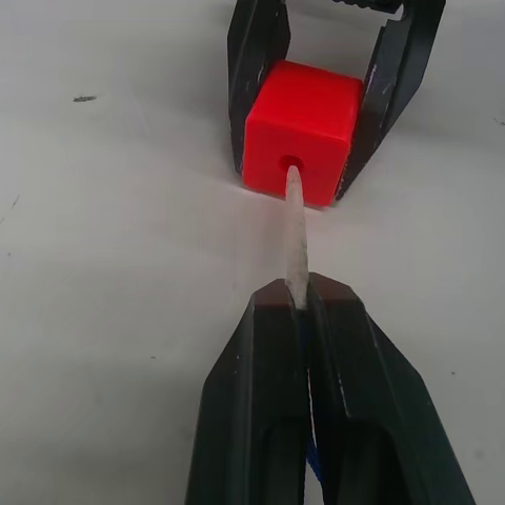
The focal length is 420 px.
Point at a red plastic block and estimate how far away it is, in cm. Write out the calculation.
Location: (300, 121)
Edge pixels: (246, 118), (350, 146)
Size in the image = √((350 − 246)² + (146 − 118)²) = 108 px
Physical size ≈ 3.0 cm
Depth = focal length × physical size ÷ size in the image = 420 × 3.0 ÷ 108 = 11.7 cm
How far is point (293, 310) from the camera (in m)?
0.07
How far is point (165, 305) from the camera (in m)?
0.12
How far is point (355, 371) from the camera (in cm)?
6.3
